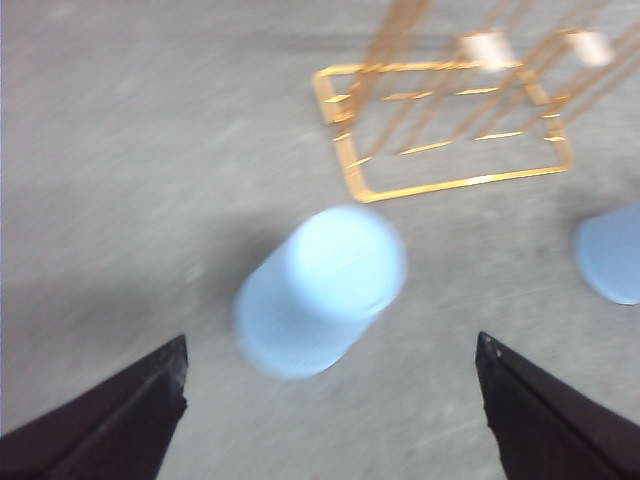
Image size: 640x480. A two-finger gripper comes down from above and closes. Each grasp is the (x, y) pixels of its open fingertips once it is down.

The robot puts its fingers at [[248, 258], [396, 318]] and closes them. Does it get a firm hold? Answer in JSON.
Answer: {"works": true}

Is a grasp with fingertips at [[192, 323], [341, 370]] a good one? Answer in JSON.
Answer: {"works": false, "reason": "misses"}

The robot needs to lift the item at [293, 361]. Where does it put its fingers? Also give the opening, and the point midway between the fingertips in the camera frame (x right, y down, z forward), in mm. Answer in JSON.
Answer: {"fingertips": [[261, 238], [376, 340]], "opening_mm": 83, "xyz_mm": [-8, 27, 245]}

